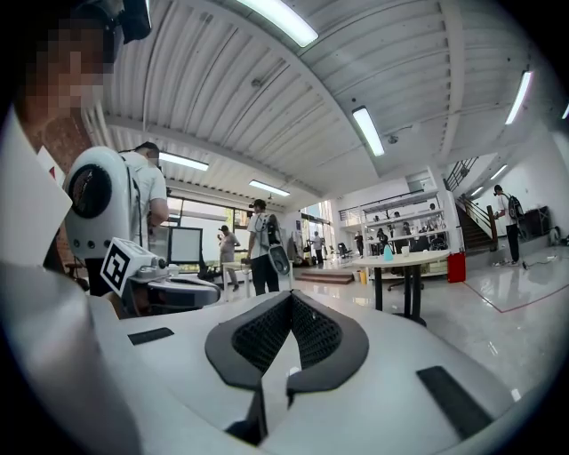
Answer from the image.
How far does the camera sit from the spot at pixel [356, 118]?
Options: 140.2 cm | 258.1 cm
140.2 cm
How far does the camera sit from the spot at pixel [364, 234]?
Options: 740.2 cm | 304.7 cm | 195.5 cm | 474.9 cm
304.7 cm
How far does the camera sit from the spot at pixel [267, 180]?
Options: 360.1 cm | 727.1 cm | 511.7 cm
360.1 cm
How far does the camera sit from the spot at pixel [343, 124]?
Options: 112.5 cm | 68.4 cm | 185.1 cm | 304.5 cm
185.1 cm
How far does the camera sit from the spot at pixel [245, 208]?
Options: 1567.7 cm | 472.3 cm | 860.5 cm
472.3 cm
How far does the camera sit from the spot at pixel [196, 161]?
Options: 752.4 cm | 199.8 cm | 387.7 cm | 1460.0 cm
199.8 cm
